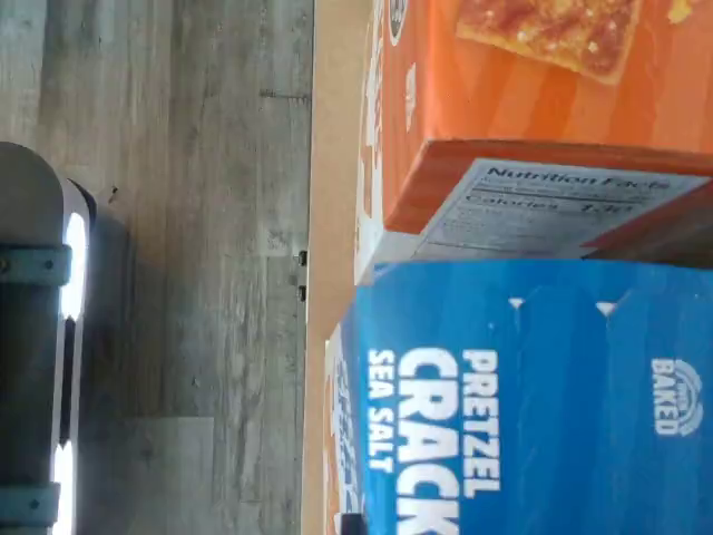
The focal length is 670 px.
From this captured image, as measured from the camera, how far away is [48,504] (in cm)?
64.2

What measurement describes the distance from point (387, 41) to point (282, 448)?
87.7cm

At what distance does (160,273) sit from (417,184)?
0.93 metres

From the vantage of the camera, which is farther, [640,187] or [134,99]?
[134,99]

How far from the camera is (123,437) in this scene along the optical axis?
987 mm

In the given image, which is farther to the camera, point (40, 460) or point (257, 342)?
point (257, 342)

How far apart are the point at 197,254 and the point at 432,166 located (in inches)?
36.80

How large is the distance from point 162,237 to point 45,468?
1.460 ft

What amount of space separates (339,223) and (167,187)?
77.7 centimetres

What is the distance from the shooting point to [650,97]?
5.10 inches

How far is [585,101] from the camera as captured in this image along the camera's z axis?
12.8 cm

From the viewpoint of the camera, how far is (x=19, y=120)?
3.413 ft

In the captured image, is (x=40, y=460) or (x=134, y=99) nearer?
(x=40, y=460)

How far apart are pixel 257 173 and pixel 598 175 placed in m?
0.96

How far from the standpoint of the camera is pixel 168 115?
106.4 centimetres

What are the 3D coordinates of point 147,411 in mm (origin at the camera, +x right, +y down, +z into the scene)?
(-322, 195, 995)

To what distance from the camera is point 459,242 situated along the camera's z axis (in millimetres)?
211

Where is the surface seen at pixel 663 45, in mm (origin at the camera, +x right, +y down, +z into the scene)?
(58, -45, 131)

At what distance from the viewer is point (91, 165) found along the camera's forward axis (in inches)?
40.97

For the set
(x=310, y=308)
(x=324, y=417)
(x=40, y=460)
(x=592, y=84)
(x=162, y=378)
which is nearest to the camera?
(x=592, y=84)

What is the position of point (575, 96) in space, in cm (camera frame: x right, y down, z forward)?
(4.0, -3.5, 12.8)

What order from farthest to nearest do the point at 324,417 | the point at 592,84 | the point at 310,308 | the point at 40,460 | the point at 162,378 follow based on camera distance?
the point at 162,378, the point at 40,460, the point at 310,308, the point at 324,417, the point at 592,84

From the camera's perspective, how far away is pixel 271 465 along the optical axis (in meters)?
1.00
